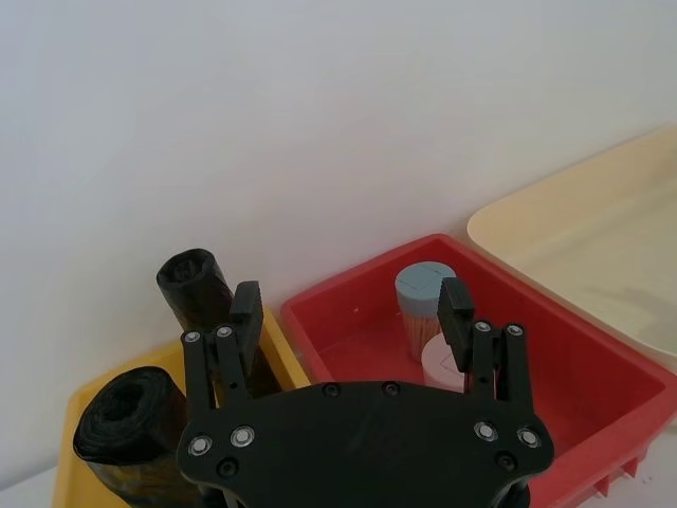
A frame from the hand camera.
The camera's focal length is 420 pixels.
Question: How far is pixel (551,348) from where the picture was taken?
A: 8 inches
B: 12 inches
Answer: B

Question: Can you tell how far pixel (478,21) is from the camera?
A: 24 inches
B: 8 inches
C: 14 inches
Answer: C

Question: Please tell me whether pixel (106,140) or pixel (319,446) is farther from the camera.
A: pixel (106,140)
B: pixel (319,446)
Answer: A

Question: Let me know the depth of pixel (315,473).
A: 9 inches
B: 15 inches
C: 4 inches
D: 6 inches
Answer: C

